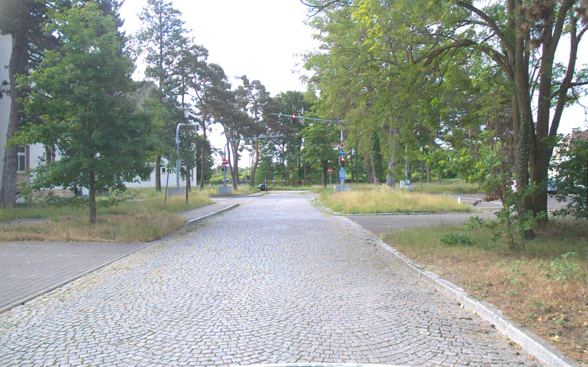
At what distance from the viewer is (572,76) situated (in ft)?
40.4

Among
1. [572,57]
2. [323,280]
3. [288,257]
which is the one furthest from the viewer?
[572,57]

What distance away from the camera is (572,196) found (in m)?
11.2

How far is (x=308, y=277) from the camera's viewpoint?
8.06 meters

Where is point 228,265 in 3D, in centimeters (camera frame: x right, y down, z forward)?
(-133, 153, 932)

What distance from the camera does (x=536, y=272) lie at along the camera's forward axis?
6449 millimetres

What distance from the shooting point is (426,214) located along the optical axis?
23.4 metres

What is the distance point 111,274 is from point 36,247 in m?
5.07

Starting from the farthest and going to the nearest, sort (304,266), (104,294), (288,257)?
(288,257) → (304,266) → (104,294)

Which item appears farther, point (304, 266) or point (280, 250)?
point (280, 250)

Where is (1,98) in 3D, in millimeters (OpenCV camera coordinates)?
(-17367, -4579, 28879)

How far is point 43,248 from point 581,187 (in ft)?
44.5

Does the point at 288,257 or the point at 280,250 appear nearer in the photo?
the point at 288,257

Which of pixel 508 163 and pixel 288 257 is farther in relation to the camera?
pixel 288 257

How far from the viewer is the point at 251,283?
25.1 feet

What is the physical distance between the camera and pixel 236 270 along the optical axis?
875 cm

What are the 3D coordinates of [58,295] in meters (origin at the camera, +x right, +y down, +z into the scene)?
(-3.64, 1.67, 7.48)

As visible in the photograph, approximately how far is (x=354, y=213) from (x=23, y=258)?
52.0ft

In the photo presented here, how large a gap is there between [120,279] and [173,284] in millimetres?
1257

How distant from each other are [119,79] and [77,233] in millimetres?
5161

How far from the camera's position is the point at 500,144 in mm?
8813

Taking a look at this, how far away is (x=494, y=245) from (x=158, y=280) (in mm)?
6461

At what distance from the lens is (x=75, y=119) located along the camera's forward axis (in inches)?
582
